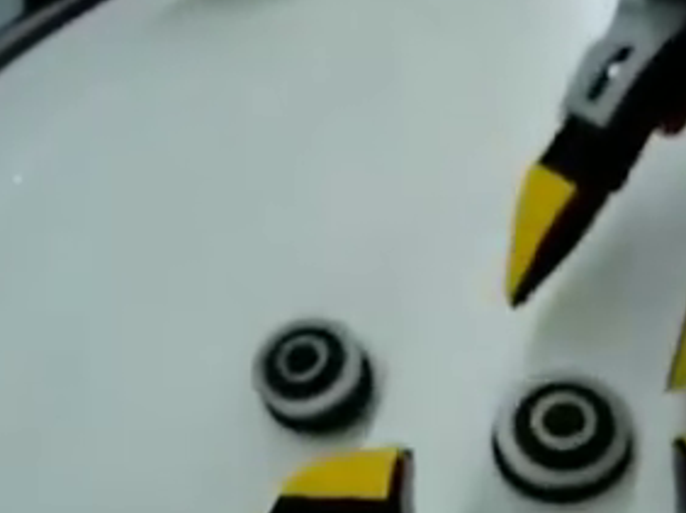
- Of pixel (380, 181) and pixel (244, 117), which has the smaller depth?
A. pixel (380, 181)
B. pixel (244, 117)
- A. pixel (380, 181)
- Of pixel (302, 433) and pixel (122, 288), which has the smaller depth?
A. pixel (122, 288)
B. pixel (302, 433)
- B. pixel (302, 433)
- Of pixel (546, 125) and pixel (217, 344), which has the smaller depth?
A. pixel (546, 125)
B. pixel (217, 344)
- B. pixel (217, 344)
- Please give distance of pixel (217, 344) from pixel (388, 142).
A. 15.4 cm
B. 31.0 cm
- A. 15.4 cm
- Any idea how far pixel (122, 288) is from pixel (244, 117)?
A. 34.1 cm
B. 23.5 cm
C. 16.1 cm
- C. 16.1 cm
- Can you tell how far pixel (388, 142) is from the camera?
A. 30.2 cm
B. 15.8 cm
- A. 30.2 cm
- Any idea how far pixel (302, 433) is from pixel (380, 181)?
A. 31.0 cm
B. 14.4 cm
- B. 14.4 cm
